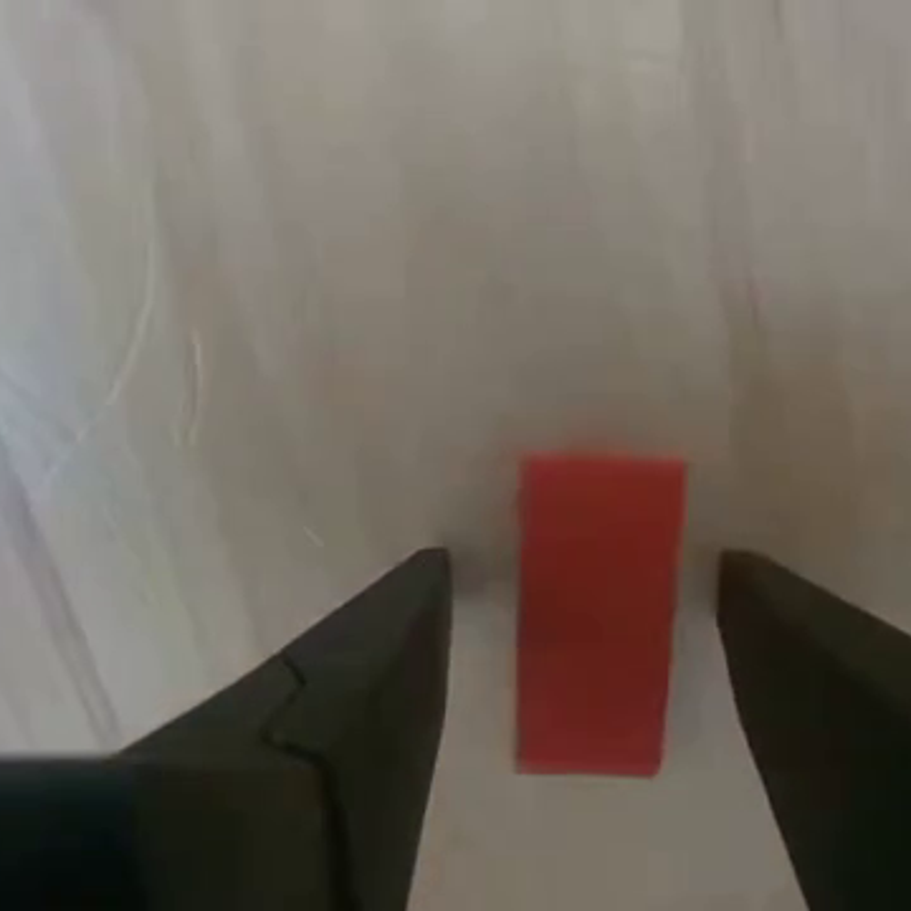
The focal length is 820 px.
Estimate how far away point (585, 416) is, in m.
0.106
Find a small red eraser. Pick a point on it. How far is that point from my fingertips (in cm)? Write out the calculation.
Where the fingertips would meet: at (604, 593), depth ≈ 10.9 cm
Small red eraser: at (601, 608), depth ≈ 10.9 cm
Ahead = object depth - fingertip depth = 10.9 - 10.9 = 0.0 cm
Right of the fingertips ≈ 0.0 cm
Down from the fingertips ≈ 0.2 cm
Total distance = √(ahead² + right² + down²) = √(0.0² + 0.0² + 0.2²) = 0.2 cm
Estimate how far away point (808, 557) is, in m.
0.109
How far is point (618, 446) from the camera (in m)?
0.107
